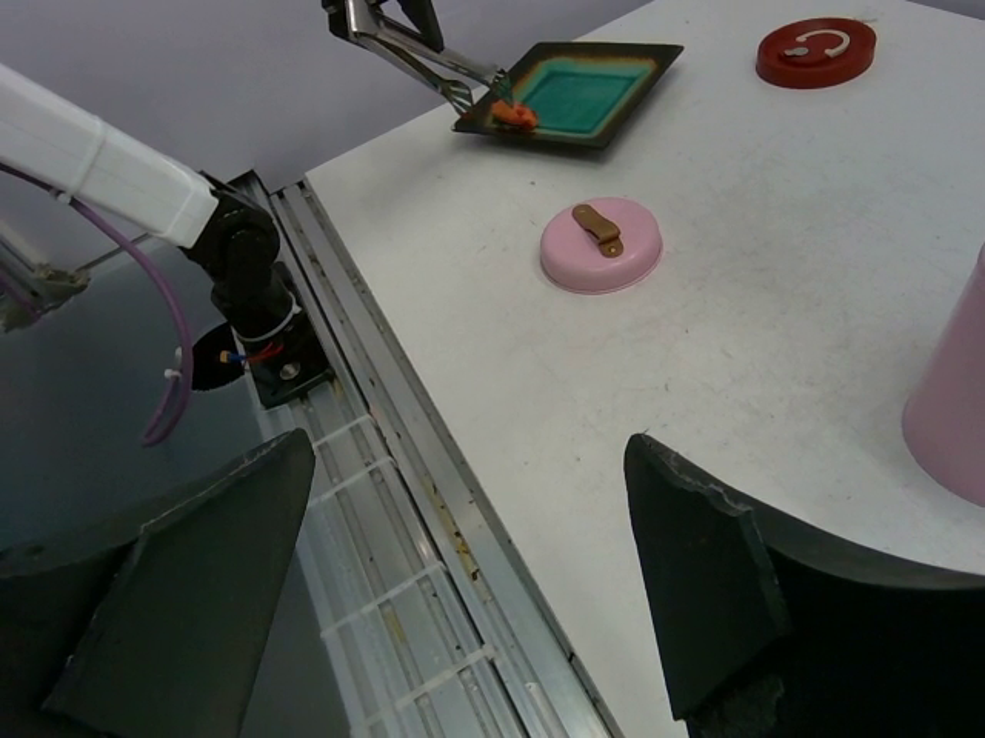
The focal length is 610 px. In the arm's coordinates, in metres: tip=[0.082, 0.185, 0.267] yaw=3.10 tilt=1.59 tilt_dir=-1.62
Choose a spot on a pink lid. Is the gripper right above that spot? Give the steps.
Pink lid: at (576, 265)
Spot straight below the gripper: (591, 695)
Gap right in the picture ≈ 0.022 m (measured parallel to the ground, though from here the point appears left of the landing spot)
Gap up in the picture ≈ 0.328 m
Picture right, in the arm's axes = (cos(yaw), sin(yaw)) = (cos(3.10), sin(3.10)) = (-0.999, 0.042)
Picture up, in the arm's axes = (-sin(yaw), cos(yaw)) = (-0.042, -0.999)
Move = gap right · picture right + gap up · picture up = 0.022 · (-0.999, 0.042) + 0.328 · (-0.042, -0.999) = (-0.036, -0.327) m
New position = tip + move = (0.082, 0.185) + (-0.036, -0.327) = (0.046, -0.142) m
Length of the move = √((-0.036)² + (-0.327)²) = 0.329 m
Lined up (within 0.02 m)? 0.329 ≥ 0.02, so no
